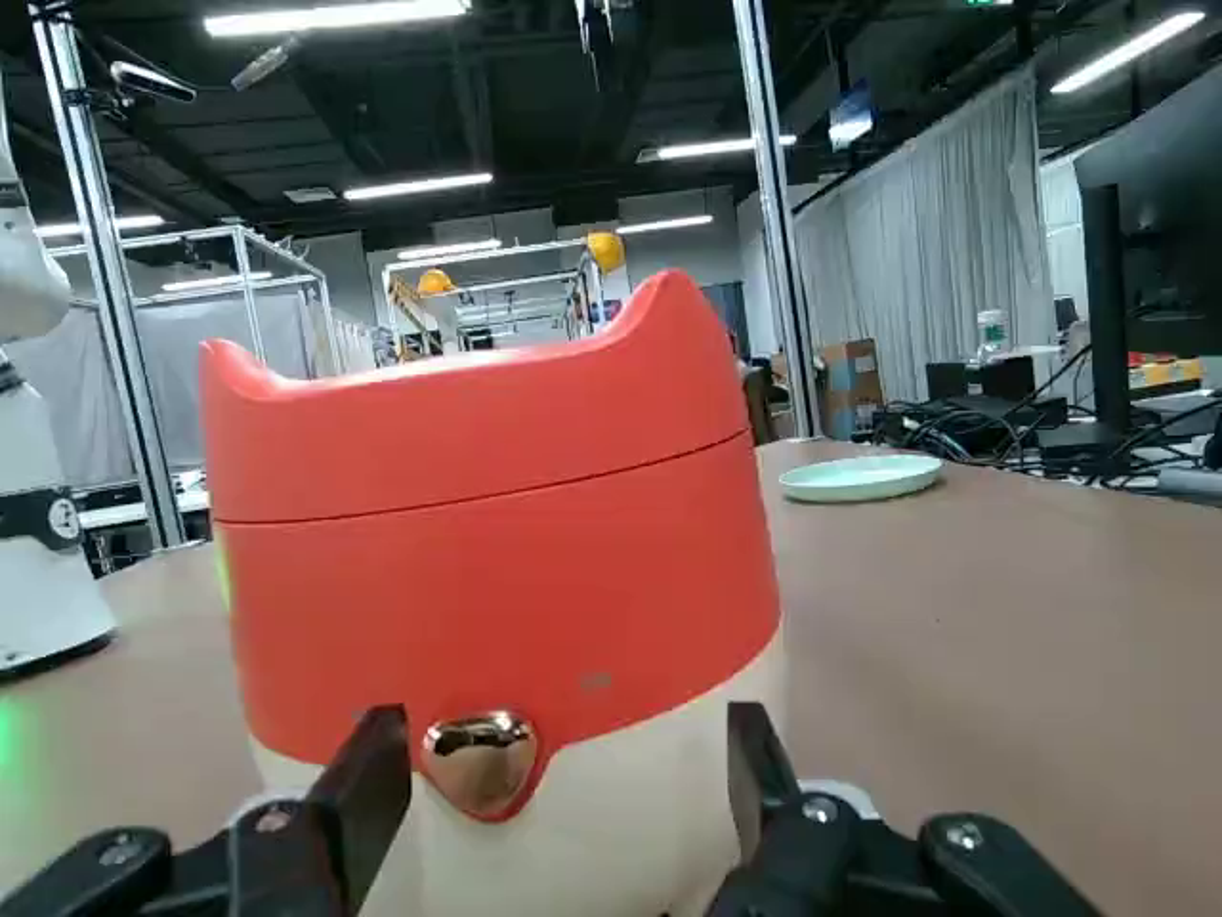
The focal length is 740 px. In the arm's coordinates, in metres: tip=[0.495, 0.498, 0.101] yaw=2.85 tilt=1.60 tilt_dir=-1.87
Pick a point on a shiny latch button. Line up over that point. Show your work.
Shiny latch button: at (478, 759)
Where the gripper would land: below the picture
Error right in the picture ≈ -0.024 m
Error up in the picture ≈ 0.010 m
Picture right, in the arm's axes = (cos(yaw), sin(yaw)) = (cos(2.85), sin(2.85)) = (-0.958, 0.287)
Picture up, in the arm's axes = (-sin(yaw), cos(yaw)) = (-0.287, -0.958)
Move = error right * picture right + error up * picture up = -0.024 * (-0.958, 0.287) + 0.010 * (-0.287, -0.958) = (0.020, -0.016) m
Target = tip + move = (0.495, 0.498) + (0.020, -0.016) = (0.515, 0.482) m
Distance to move = sqrt(0.020^2 + (-0.016)^2) = 0.026 m
Lined up already (within 0.02 m)? 0.026 >= 0.02, so no
